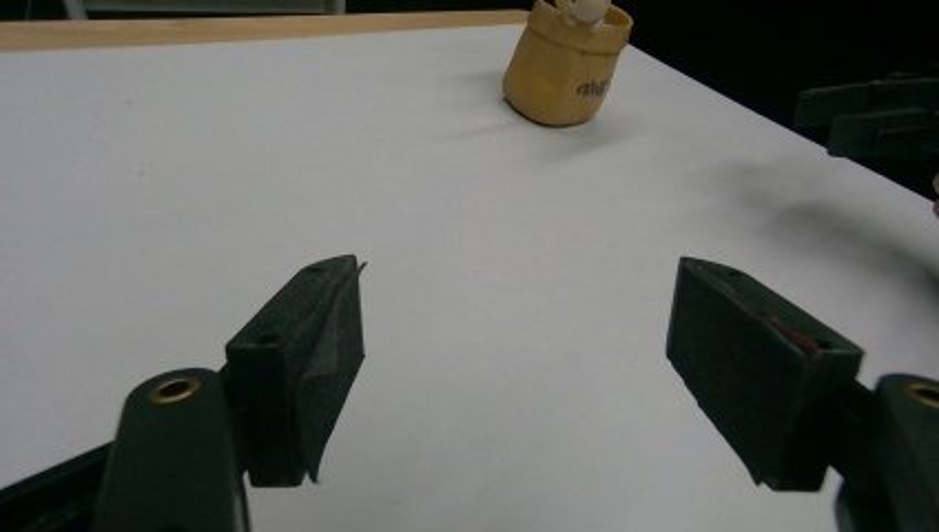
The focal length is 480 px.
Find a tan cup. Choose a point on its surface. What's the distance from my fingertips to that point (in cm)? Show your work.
Where the fingertips would meet: at (510, 298), depth: about 11.4 cm
Tan cup: at (559, 74), depth: about 34.8 cm
Forward = object depth - fingertip depth = 34.8 - 11.4 = 23.4 cm
Right of the fingertips: about 5.5 cm
Down from the fingertips: about -14.7 cm
Total distance = sqrt(forward^2 + right^2 + down^2) = sqrt(23.4^2 + 5.5^2 + (-14.7)^2) = 28.2 cm
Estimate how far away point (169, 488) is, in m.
0.049
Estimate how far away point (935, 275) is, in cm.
34.8
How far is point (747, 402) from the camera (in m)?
0.078
